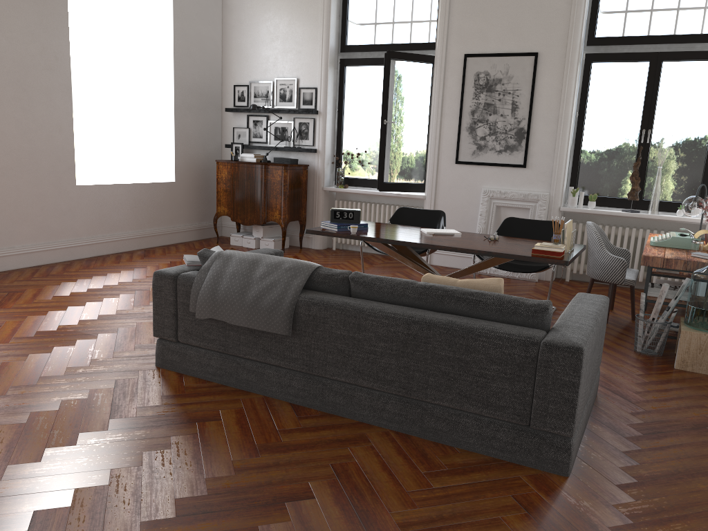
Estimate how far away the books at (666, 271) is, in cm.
623.0
